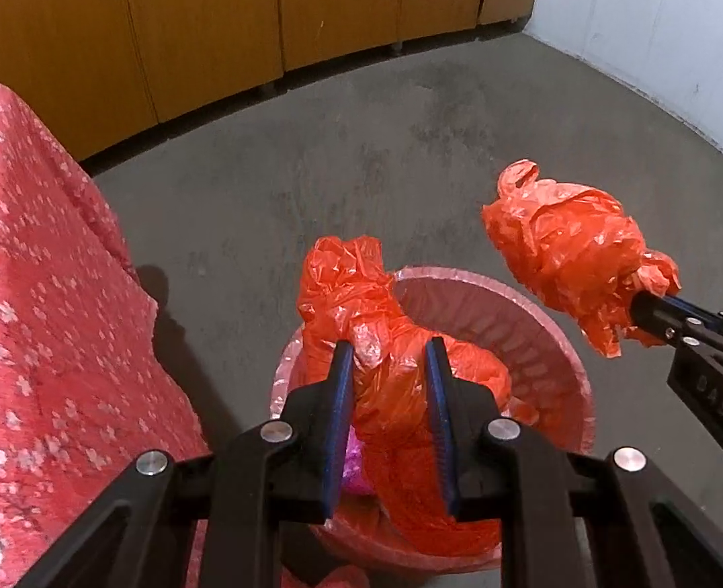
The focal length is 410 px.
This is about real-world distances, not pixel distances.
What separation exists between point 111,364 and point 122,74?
33.21 inches

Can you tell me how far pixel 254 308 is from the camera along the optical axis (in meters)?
0.70

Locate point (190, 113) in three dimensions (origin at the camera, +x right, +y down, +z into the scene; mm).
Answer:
(-506, -506, 1044)

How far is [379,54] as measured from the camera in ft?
4.07

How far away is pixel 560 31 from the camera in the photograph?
4.279 feet

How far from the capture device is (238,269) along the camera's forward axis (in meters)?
0.74

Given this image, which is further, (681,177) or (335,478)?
(681,177)

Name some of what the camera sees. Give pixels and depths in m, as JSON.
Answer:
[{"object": "crumpled orange plastic bag", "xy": [354, 296], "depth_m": 0.133}, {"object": "pink waste bin", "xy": [535, 341], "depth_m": 0.376}, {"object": "white wall", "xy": [696, 34], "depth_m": 0.846}]

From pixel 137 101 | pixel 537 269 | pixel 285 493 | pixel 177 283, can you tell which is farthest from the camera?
pixel 137 101

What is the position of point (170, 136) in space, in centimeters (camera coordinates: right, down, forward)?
(-53.1, -41.4, 98.6)

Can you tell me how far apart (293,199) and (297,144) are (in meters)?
0.19

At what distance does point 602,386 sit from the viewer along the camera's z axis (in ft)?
1.97

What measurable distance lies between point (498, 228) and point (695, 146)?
1.44 m

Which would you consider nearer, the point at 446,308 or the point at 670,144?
the point at 446,308

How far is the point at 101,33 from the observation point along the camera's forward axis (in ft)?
2.12

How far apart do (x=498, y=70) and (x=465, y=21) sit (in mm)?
249

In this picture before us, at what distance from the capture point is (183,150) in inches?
37.25

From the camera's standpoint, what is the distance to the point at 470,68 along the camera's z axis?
47.07 inches
